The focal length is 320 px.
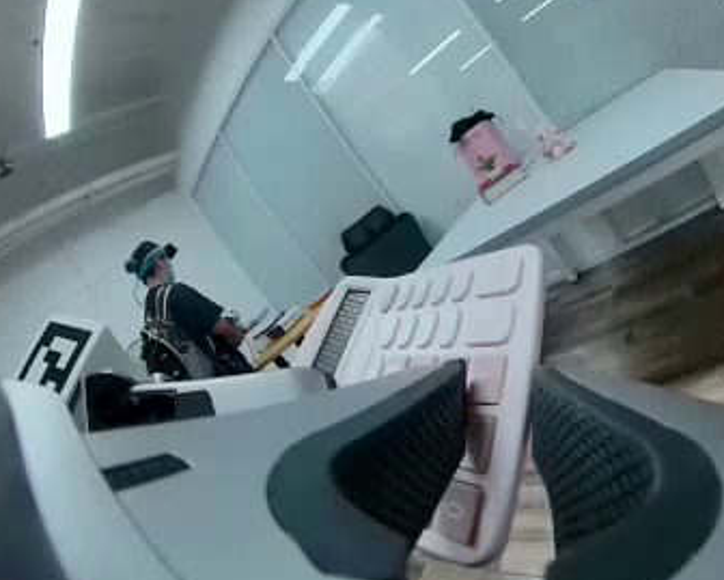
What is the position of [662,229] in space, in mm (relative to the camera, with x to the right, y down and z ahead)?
(1495, -230, 1164)

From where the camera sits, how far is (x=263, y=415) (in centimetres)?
9.2

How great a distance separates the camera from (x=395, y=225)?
1.944 metres

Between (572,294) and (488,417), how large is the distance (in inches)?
69.12

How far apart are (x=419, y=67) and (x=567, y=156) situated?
1.079 metres

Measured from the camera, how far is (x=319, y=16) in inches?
64.06

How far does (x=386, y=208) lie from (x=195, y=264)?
2391 millimetres

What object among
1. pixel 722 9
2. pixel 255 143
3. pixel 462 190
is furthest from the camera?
pixel 255 143

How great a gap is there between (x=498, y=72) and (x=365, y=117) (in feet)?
2.846

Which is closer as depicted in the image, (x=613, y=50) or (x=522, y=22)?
(x=613, y=50)

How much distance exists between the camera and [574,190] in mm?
533

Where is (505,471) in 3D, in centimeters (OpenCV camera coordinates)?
(4.4, 6.7, 10.6)

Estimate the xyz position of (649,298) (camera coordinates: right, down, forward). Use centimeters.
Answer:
(115.7, 10.9, 102.1)

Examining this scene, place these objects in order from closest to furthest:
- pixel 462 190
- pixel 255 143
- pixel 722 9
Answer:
1. pixel 722 9
2. pixel 462 190
3. pixel 255 143

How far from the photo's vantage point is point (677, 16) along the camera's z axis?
1.936 feet

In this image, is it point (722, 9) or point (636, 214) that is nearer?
point (722, 9)

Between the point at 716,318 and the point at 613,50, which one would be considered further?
the point at 613,50

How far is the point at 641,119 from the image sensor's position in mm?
535

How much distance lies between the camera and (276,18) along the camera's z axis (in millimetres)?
1792

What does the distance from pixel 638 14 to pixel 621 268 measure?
50.34 inches

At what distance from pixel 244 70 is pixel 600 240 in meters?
2.723

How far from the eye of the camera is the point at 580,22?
2.887ft

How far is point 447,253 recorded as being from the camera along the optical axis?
2.934ft
